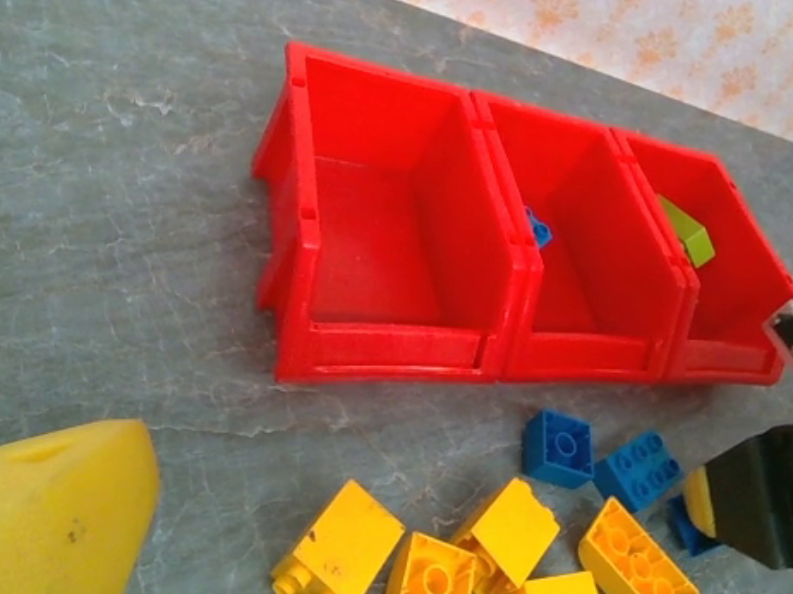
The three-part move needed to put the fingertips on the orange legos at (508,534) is zero inches right, eight inches down and five inches forward.
